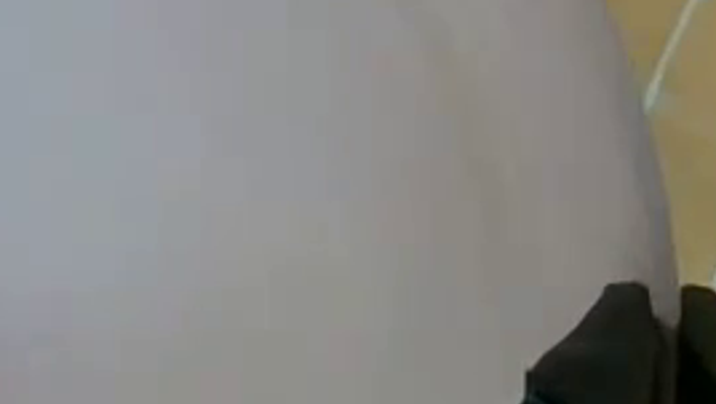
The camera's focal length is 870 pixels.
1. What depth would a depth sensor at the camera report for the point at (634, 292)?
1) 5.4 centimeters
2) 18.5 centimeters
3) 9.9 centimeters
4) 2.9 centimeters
3
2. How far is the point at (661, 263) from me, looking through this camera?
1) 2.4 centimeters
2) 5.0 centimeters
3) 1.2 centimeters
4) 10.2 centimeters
4
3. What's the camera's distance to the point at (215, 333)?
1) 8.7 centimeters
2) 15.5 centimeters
2
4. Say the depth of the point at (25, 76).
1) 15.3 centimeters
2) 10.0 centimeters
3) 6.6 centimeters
1
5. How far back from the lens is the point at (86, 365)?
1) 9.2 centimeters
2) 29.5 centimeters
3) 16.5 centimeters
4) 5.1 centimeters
3
